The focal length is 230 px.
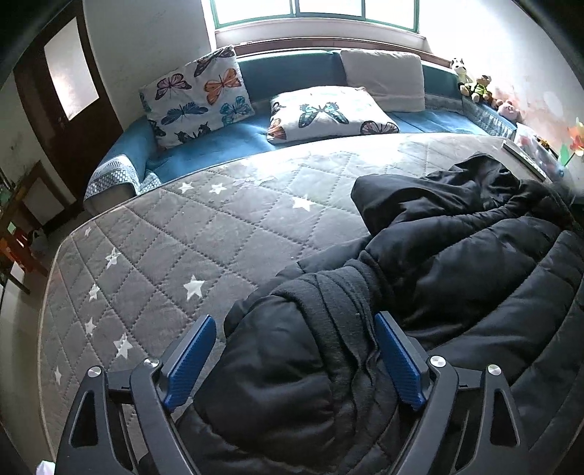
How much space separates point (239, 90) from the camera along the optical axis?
37.40 inches

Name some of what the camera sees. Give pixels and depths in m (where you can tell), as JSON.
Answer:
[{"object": "dark door", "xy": [69, 109]}, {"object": "black padded jacket", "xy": [456, 263], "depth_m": 0.113}, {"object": "grey star-quilted mattress", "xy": [204, 234], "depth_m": 0.238}, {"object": "blue sofa", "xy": [218, 145], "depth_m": 0.911}]

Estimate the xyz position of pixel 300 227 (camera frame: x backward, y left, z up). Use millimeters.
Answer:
(-232, -9, 28)

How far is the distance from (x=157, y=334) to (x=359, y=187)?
0.744ft

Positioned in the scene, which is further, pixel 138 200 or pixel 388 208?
pixel 138 200

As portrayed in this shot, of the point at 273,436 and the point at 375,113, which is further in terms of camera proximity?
the point at 375,113

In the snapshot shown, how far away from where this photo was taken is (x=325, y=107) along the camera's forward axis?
0.816 meters

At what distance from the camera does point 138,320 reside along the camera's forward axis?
18.7 cm

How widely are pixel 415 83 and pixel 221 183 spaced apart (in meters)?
1.470

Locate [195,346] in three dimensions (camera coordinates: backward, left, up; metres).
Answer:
(-0.086, 0.042, -0.039)

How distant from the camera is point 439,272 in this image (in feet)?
0.379

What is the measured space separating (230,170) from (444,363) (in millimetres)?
317

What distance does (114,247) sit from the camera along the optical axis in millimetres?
243

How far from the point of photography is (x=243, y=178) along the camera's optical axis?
0.283 meters

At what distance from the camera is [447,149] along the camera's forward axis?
29.9 centimetres

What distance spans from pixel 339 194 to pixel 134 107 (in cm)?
154.0

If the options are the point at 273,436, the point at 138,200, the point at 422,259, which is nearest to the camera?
the point at 273,436

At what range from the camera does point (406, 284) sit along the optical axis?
0.417 feet
